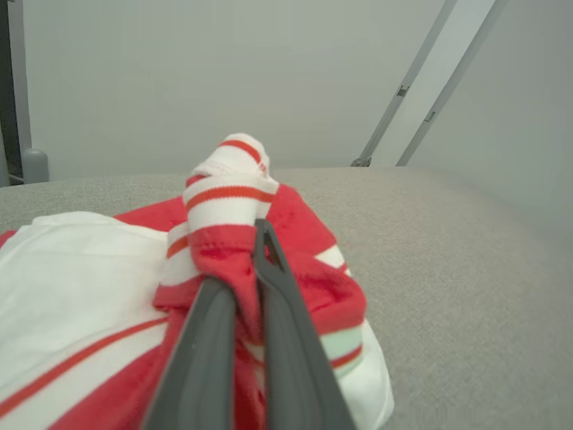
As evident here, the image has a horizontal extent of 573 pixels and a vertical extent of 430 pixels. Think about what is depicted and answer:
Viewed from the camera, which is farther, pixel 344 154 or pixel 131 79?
pixel 344 154

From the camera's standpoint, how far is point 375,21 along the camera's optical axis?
31.12 inches

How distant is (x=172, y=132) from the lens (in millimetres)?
620

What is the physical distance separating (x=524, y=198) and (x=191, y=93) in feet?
2.716

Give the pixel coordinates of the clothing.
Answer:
(68, 281)

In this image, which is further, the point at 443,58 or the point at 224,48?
the point at 443,58

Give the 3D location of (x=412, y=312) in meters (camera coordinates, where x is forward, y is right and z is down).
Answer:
(0.275, 0.113, 0.088)

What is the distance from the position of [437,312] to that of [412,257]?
79 millimetres

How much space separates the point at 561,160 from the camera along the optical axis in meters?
0.703

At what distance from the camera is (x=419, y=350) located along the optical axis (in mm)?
240

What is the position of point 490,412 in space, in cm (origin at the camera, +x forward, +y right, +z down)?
(21.8, 14.6, 14.2)

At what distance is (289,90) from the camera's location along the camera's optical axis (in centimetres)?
75.9

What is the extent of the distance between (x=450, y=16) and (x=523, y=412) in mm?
1022

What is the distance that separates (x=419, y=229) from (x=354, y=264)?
172mm

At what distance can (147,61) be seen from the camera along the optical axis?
49.8cm

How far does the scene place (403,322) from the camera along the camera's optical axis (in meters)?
0.260

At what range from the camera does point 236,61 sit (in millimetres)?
611

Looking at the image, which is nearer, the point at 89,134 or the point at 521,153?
the point at 89,134
